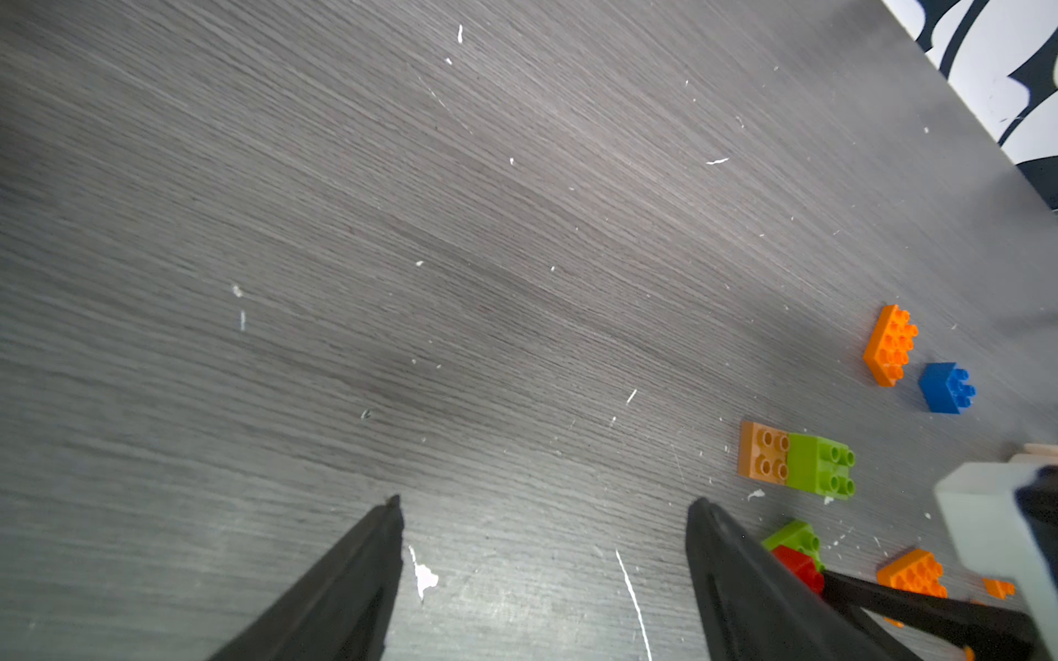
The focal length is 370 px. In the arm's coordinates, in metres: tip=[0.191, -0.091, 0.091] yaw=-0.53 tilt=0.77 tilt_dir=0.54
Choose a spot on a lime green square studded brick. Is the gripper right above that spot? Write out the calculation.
Lime green square studded brick: pixel (821, 460)
Where the gripper would land: (462, 470)
Offset right in the picture ~ 0.213 m
Offset up in the picture ~ -0.008 m (as if seen from straight overhead; perspective puts the point's pixel above the landing spot)
Picture right, in the arm's axes = (cos(yaw), sin(yaw)) = (cos(-0.53), sin(-0.53)) = (0.863, -0.506)
Picture up, in the arm's axes = (-sin(yaw), cos(yaw)) = (0.506, 0.863)
Move = offset right * picture right + offset up * picture up = 0.213 * (0.863, -0.506) + (-0.008) * (0.506, 0.863) = (0.180, -0.115) m
Target = tip + move = (0.191, -0.091) + (0.180, -0.115) = (0.371, -0.206) m
Length of the move = sqrt(0.180**2 + (-0.115)**2) = 0.214 m
Lined up (within 0.02 m)? 0.214 >= 0.02, so no
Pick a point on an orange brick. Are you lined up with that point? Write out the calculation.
Orange brick: pixel (894, 336)
Where the gripper would land: (462, 470)
Offset right in the picture ~ 0.361 m
Offset up in the picture ~ 0.072 m
Picture right, in the arm's axes = (cos(yaw), sin(yaw)) = (cos(-0.53), sin(-0.53)) = (0.863, -0.506)
Picture up, in the arm's axes = (-sin(yaw), cos(yaw)) = (0.506, 0.863)
Move = offset right * picture right + offset up * picture up = 0.361 * (0.863, -0.506) + 0.072 * (0.506, 0.863) = (0.348, -0.121) m
Target = tip + move = (0.191, -0.091) + (0.348, -0.121) = (0.539, -0.212) m
Length of the move = sqrt(0.348**2 + (-0.121)**2) = 0.368 m
Lined up (within 0.02 m)? 0.368 >= 0.02, so no
